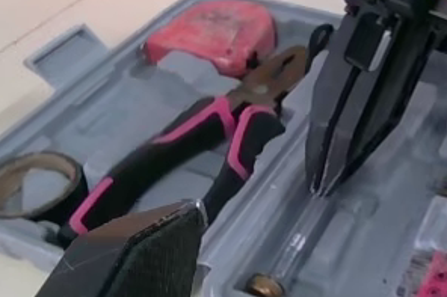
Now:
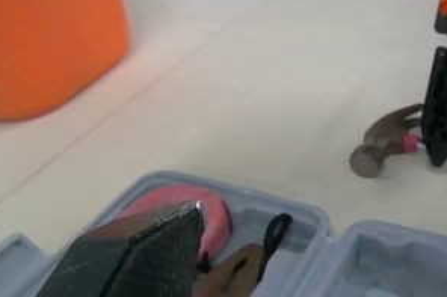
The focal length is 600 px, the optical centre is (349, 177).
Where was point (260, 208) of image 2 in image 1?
[304, 19]
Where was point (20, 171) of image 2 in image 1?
out of view
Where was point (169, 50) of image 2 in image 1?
out of view
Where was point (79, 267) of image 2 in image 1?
on the gripper
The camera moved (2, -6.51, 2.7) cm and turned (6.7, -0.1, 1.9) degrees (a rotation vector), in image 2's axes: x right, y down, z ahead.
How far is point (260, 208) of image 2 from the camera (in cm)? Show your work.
In image 1: (304, 19)
Lens distortion: small
Corrected for the turn = (304, 19) rotated by (-6.7, 0.1, -1.9) degrees = (302, 94)
Shift in y = 94 - 208 = -114 px
Pixels from centre = 94 - 177 = -83 px
Depth = (focal length * move down - pixels from centre * move ahead) / shift = (600 * (-6.51) - (-83) * 2.7) / (-114) = (-3906 - (-224.1)) / (-114) = -3681.9 / (-114) = 32.3 cm
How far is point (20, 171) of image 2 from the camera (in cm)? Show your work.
In image 1: out of view, so can't triangulate
Estimated depth ≈ 39.3 cm
